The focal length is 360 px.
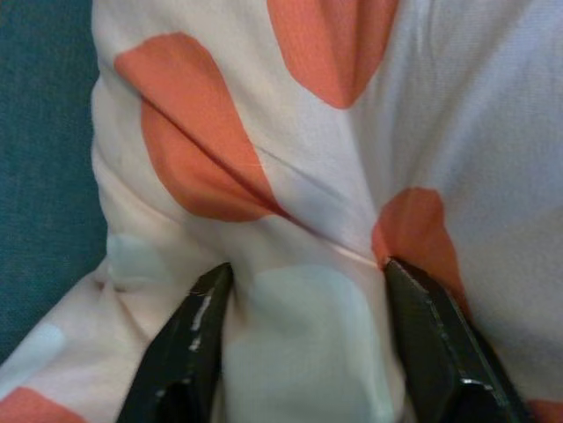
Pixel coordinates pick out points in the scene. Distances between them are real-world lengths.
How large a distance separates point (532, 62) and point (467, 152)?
0.020 metres

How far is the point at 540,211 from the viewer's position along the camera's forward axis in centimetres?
7.1

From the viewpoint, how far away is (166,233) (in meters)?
0.109

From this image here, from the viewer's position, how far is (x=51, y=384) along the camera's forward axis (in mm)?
98

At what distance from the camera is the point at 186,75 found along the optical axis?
95 millimetres

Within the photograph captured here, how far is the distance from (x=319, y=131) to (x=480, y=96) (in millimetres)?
37

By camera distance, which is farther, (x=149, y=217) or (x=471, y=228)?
(x=149, y=217)

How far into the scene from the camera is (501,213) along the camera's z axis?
77 millimetres

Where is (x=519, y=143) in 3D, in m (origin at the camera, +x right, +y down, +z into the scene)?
(0.048, -0.014, 0.072)

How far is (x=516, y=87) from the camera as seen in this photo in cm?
7.1

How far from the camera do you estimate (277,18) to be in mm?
85

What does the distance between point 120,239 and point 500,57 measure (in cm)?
10.9

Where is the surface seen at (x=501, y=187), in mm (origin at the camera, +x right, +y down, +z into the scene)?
(47, -5, 76)

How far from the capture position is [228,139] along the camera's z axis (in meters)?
0.095

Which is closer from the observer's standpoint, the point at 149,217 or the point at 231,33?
the point at 231,33

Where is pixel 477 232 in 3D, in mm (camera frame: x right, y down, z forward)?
(45, 5, 82)

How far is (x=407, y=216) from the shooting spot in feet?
0.313

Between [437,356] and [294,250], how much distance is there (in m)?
0.041
